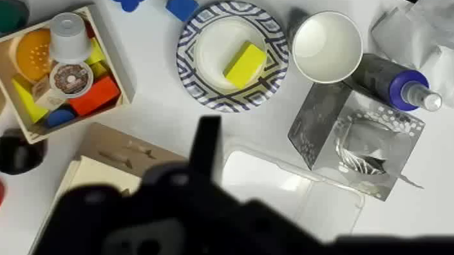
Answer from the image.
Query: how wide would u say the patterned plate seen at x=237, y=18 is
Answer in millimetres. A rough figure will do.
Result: 153
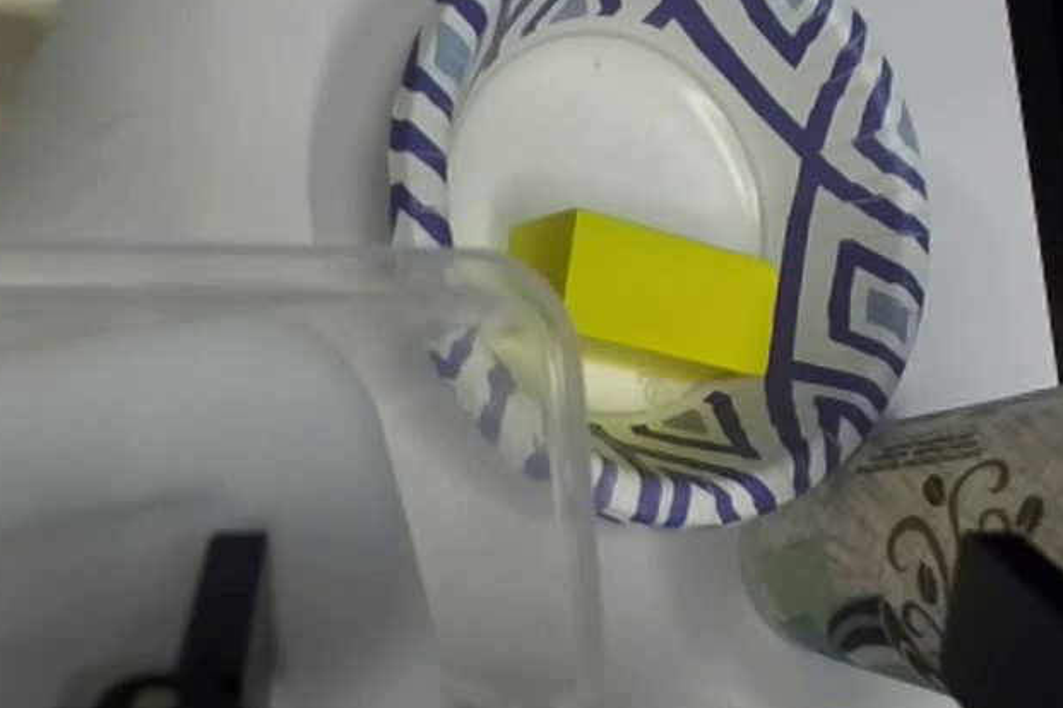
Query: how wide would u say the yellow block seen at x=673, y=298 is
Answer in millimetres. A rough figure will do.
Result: 28
